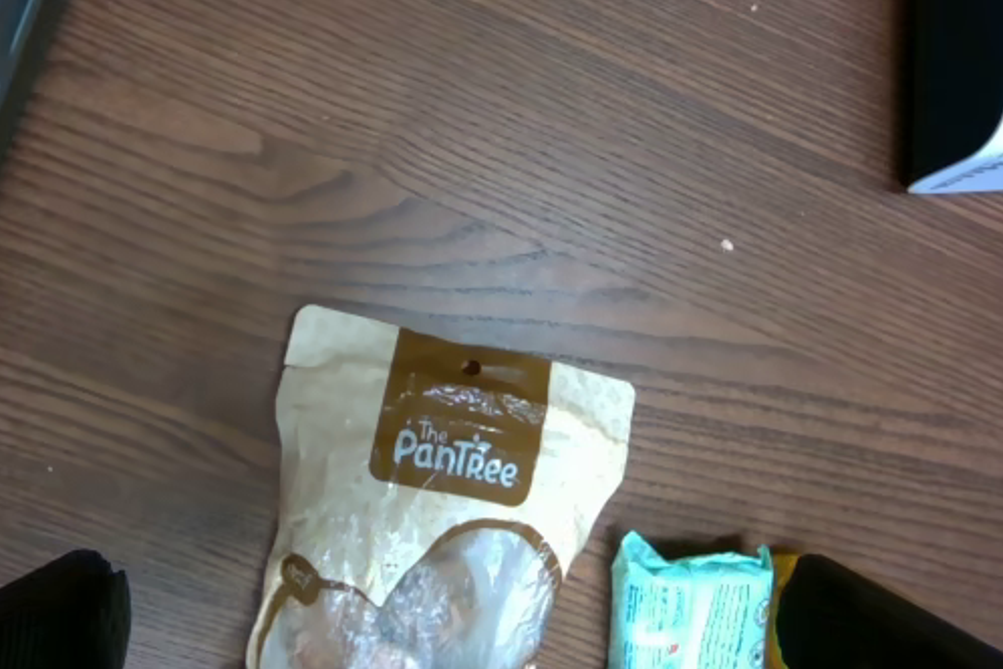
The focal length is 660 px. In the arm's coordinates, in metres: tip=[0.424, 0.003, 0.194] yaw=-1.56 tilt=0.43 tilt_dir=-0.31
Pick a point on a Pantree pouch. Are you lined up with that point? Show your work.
Pantree pouch: at (456, 442)
Where the gripper would land: (369, 422)
Gap right in the image ≈ 0.036 m
Gap up in the image ≈ -0.008 m
Image right, in the arm's axes = (cos(yaw), sin(yaw)) = (cos(-1.56), sin(-1.56)) = (0.011, -1.000)
Image up, in the arm's axes = (-sin(yaw), cos(yaw)) = (1.000, 0.011)
Move = gap right * image right + gap up * image up = 0.036 * (0.011, -1.000) + (-0.008) * (1.000, 0.011) = (-0.008, -0.036) m
New position = tip + move = (0.424, 0.003) + (-0.008, -0.036) = (0.416, -0.033) m
Length of the move = sqrt((-0.008)^2 + (-0.036)^2) = 0.037 m
Lined up (within 0.02 m)? 0.037 >= 0.02, so no
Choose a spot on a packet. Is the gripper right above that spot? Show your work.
Packet: at (693, 603)
Where the gripper would land: (369, 422)
Gap right in the image ≈ 0.144 m
Gap up in the image ≈ -0.083 m
Image right, in the arm's axes = (cos(yaw), sin(yaw)) = (cos(-1.56), sin(-1.56)) = (0.011, -1.000)
Image up, in the arm's axes = (-sin(yaw), cos(yaw)) = (1.000, 0.011)
Move = gap right * image right + gap up * image up = 0.144 * (0.011, -1.000) + (-0.083) * (1.000, 0.011) = (-0.081, -0.145) m
New position = tip + move = (0.424, 0.003) + (-0.081, -0.145) = (0.343, -0.142) m
Length of the move = sqrt((-0.081)^2 + (-0.145)^2) = 0.166 m
Lined up (within 0.02 m)? 0.166 >= 0.02, so no
